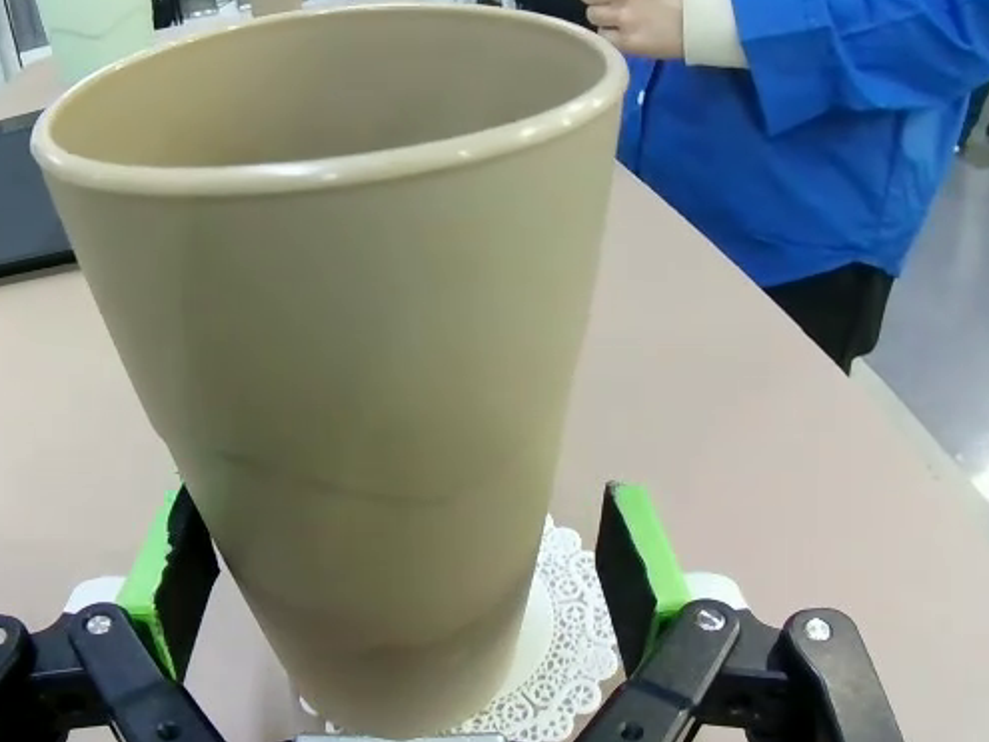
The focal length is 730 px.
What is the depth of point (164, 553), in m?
0.112
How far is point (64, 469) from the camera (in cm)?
25.8
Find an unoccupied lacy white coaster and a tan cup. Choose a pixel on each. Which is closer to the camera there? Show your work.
Unoccupied lacy white coaster: at (568, 651), depth: about 18.4 cm
Tan cup: at (332, 213), depth: about 6.9 cm
Depths: 6.9 < 18.4
Answer: tan cup
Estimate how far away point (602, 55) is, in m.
0.098
